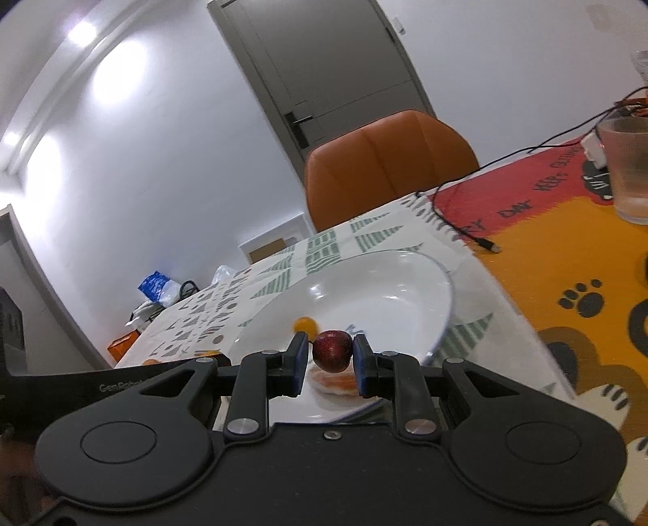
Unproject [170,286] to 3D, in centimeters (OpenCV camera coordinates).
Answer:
(-111.3, 13.0, 185.3)

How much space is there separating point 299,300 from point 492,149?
118.2cm

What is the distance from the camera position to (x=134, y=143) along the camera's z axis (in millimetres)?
1541

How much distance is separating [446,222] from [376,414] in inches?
9.59

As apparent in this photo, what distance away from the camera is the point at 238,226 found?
1797mm

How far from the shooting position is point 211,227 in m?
1.794

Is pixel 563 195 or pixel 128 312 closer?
pixel 563 195

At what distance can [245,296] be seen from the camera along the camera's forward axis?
0.470 meters

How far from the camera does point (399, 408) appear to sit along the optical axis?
0.065m

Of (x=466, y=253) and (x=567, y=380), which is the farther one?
(x=466, y=253)

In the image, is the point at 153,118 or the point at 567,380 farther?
the point at 153,118

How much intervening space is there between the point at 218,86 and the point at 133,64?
0.711 meters

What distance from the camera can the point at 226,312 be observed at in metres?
0.451

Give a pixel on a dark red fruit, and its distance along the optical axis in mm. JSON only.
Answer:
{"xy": [332, 350], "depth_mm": 123}

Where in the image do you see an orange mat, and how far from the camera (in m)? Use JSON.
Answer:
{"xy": [567, 243], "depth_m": 0.229}

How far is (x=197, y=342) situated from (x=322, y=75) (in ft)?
5.161

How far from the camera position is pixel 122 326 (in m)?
2.115

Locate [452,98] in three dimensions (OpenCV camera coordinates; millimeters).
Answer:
(567, -803, 1195)

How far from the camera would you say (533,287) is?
211 millimetres
